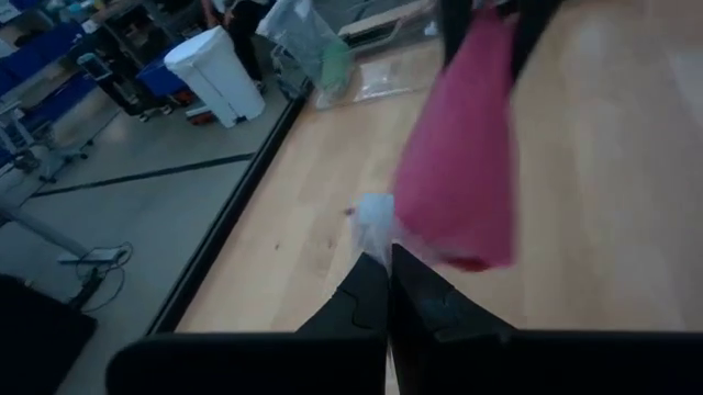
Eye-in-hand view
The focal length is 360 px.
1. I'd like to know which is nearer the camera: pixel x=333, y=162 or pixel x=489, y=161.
Pixel x=489, y=161 is closest.
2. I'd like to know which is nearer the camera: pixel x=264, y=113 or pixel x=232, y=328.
Pixel x=232, y=328 is closest.
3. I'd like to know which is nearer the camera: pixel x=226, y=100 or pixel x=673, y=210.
Pixel x=673, y=210 is closest.
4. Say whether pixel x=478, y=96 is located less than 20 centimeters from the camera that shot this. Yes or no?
Yes
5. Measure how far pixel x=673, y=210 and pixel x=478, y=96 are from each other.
Somewhere around 22.1 centimeters.
